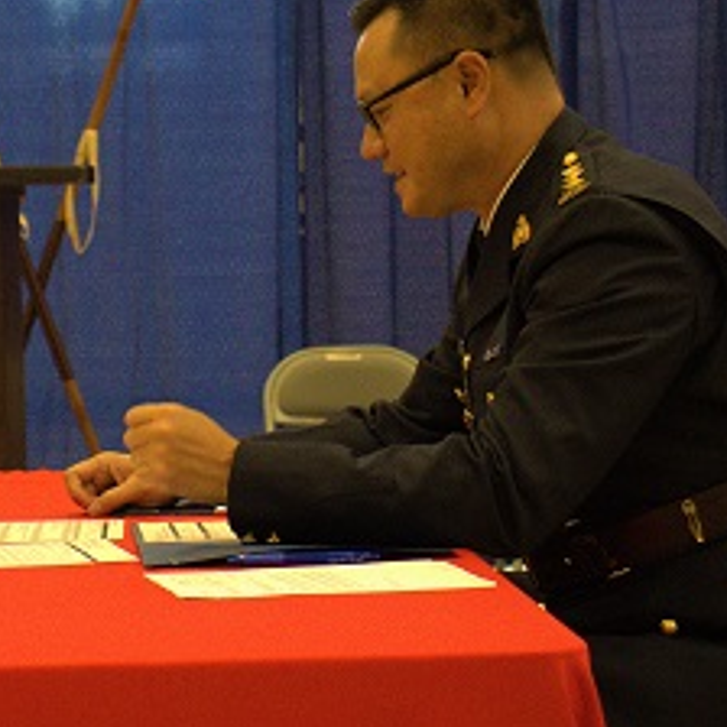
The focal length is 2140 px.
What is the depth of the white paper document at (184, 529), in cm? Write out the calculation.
Edge pixels: (133, 529), (231, 527)
Physical span ≈ 9.8 cm
Apparent span = √((231 − 133)² + (529 − 527)²) = 98 px
Distance = focal length × physical span / apparent span = 2140 × 9.8 / 98 = 214.0 cm
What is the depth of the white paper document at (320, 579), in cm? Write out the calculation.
Edge pixels: (160, 588), (472, 575)
Physical span ≈ 25.0 cm
Apparent span = √((472 − 160)² + (588 − 575)²) = 312 px
Distance = focal length × physical span / apparent span = 2140 × 25.0 / 312 = 171.5 cm
